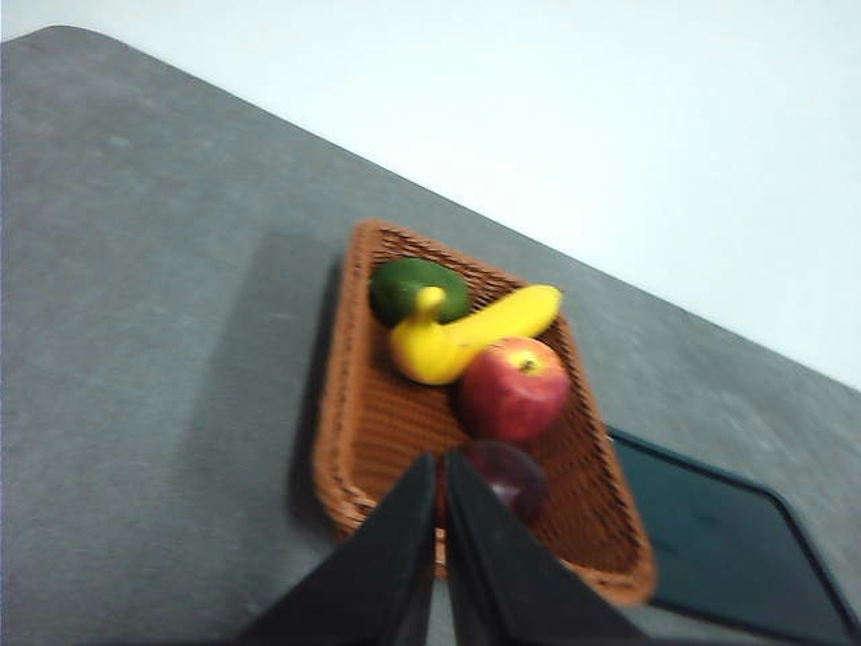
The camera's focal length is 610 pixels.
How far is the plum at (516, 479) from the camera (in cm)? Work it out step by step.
Physical size: about 4.8 cm
Edge pixels: (477, 440), (541, 504)
Size in the image = sqrt((541 - 477)^2 + (504 - 440)^2) = 91 px
Depth = focal length * physical size / size in the image = 610 * 4.8 / 91 = 32.2 cm
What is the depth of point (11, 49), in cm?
54.4
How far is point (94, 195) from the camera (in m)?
0.44
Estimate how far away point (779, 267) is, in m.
0.86
